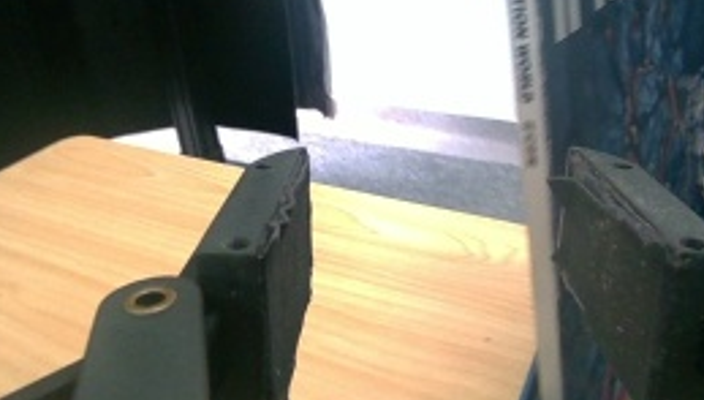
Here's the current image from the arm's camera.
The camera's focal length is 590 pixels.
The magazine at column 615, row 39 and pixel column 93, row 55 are one thousand five hundred nine millimetres apart.
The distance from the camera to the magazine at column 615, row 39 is one hundred fifty-nine millimetres.
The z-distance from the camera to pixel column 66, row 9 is one thousand three hundred seventy-three millimetres.
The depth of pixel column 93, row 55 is one thousand four hundred fifty-eight millimetres.
